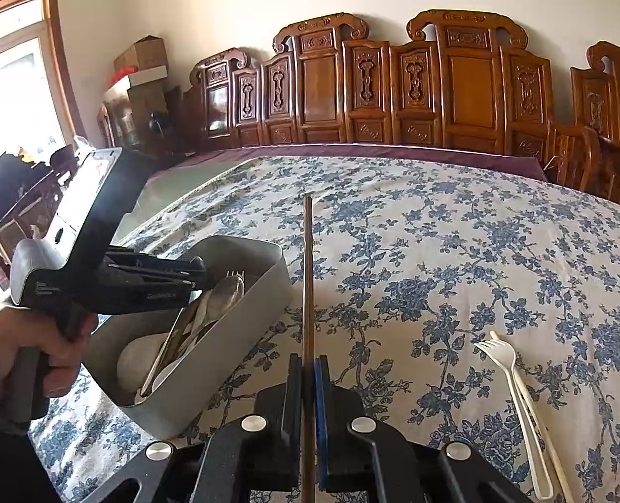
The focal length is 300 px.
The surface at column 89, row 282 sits 14.4 cm from the camera.
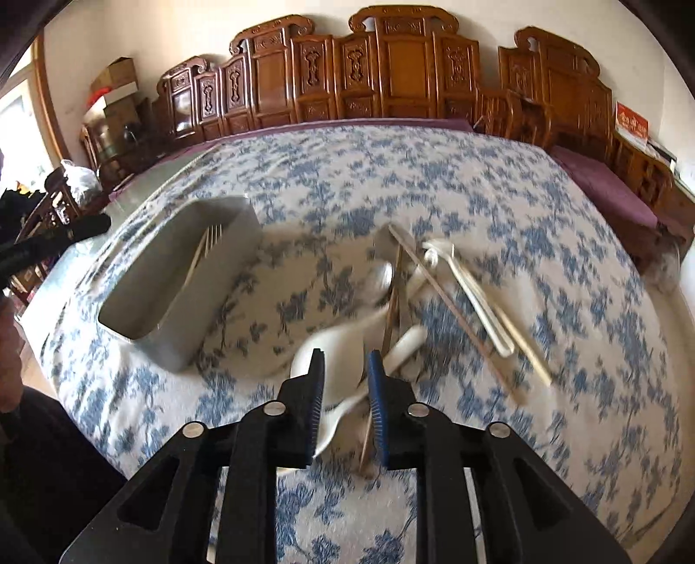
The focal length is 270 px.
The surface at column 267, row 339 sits 22.0 cm from the camera.
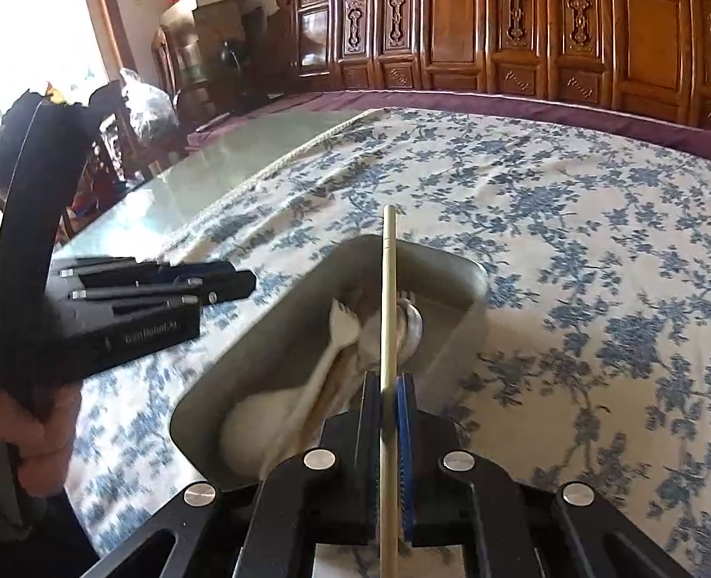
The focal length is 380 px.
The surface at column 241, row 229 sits 47.3 cm from the camera.
